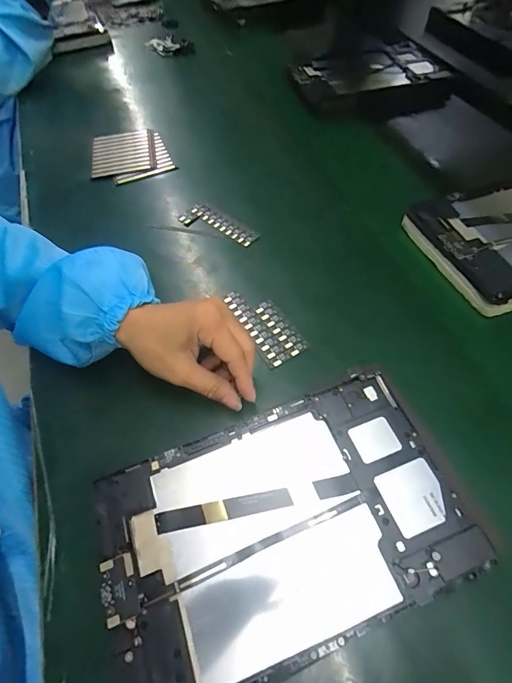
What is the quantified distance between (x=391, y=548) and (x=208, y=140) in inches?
46.42

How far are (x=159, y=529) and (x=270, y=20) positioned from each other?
3.717 feet

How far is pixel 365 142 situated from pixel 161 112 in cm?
76.2

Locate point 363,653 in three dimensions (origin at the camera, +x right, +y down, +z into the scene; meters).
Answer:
(0.068, 0.198, 0.237)

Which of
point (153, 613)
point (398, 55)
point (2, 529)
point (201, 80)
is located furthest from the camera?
point (201, 80)

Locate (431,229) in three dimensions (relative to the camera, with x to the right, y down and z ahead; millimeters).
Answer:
(191, -122, 408)

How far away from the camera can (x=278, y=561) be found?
0.44 m

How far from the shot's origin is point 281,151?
2.953 ft

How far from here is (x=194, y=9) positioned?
36.32 inches

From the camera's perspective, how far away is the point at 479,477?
276mm

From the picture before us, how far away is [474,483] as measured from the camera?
272 millimetres

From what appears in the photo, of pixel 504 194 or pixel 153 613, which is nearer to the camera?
pixel 153 613

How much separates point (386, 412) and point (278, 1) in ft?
3.47

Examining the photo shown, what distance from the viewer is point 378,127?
0.59 meters

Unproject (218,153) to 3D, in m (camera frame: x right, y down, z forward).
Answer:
(-0.107, -0.535, 1.069)

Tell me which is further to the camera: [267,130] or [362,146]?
[267,130]

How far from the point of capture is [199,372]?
295 millimetres

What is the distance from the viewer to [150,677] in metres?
0.22

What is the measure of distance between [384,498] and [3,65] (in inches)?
32.51

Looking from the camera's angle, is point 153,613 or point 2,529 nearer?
point 153,613

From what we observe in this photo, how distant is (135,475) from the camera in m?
0.28

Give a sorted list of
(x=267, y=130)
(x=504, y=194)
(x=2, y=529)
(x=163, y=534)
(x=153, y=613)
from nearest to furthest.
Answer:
(x=153, y=613), (x=163, y=534), (x=2, y=529), (x=504, y=194), (x=267, y=130)
